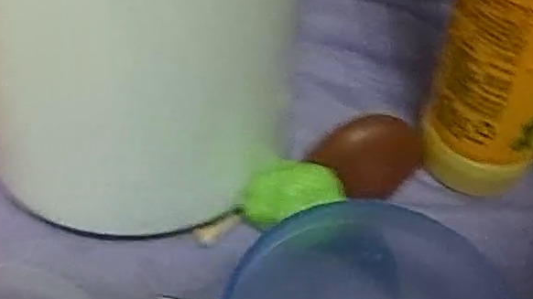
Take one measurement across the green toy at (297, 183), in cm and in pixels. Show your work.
True size ≈ 4.0 cm
Opposite edges: (238, 206), (332, 171)
Size in the image = √((332 − 238)² + (206 − 171)²) = 100 px
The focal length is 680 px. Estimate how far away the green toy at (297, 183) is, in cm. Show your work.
Depth = focal length × true size / size in the image = 680 × 4.0 / 100 = 27.2 cm
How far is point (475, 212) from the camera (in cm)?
27.2
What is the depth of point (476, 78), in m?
0.24
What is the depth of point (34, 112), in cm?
23.9
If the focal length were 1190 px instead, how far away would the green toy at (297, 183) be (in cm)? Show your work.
Depth = focal length × true size / size in the image = 1190 × 4.0 / 100 = 47.6 cm
